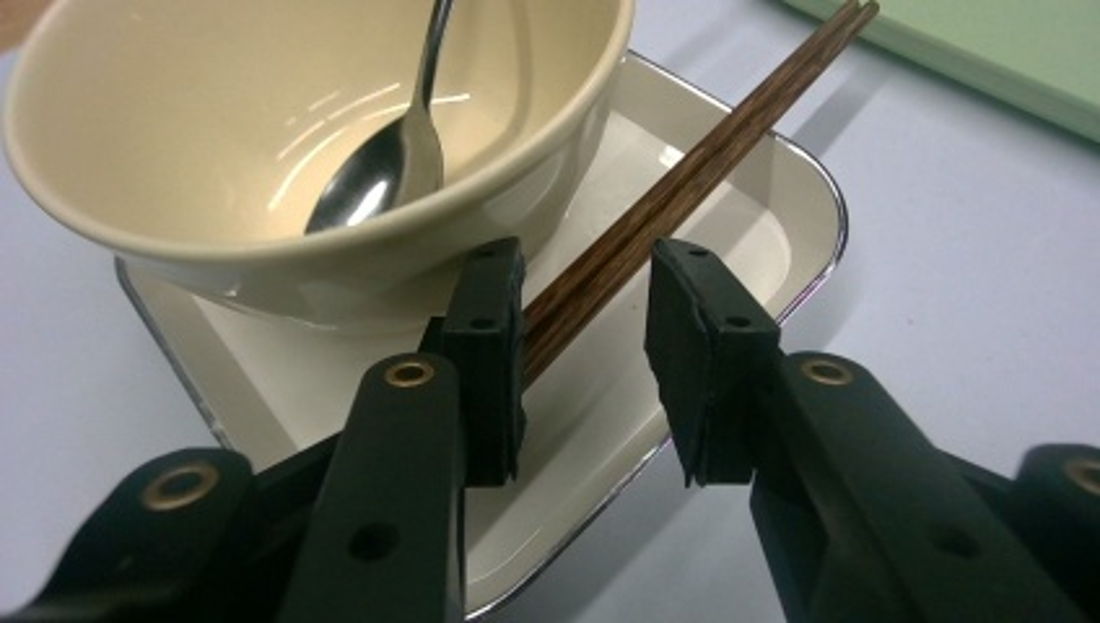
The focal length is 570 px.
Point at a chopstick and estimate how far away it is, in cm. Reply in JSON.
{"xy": [574, 297], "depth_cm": 12.5}
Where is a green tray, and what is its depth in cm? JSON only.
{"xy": [1013, 45], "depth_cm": 18.5}
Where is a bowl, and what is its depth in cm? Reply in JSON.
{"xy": [195, 107], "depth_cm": 14.3}
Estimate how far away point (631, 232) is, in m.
0.13
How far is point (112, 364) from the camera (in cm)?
15.5
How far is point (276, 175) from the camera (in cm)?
16.0
